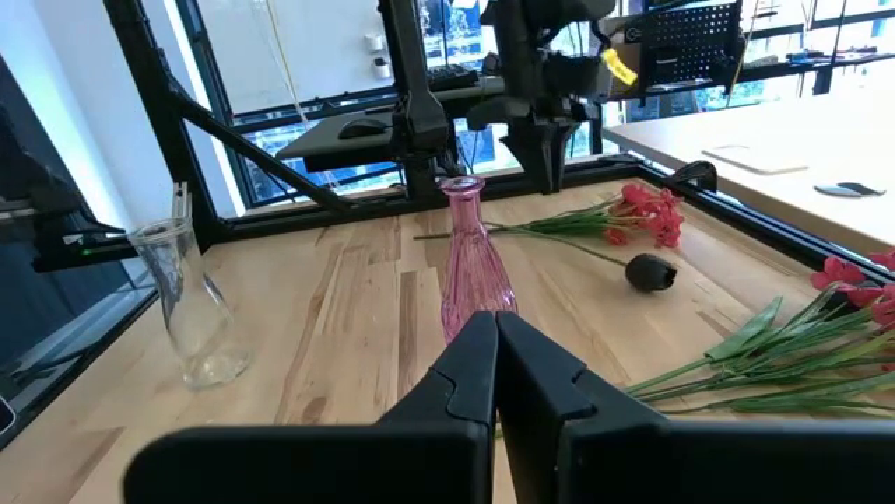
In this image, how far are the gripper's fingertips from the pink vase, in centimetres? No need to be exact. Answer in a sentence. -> The separation between the fingertips and the pink vase measures 26 cm.
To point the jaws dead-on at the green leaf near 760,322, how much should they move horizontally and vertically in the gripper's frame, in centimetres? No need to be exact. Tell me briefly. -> Shift 24 cm right and 13 cm down.
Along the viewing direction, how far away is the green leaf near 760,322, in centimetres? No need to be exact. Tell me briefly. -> The green leaf near 760,322 sits 37 cm from the camera.
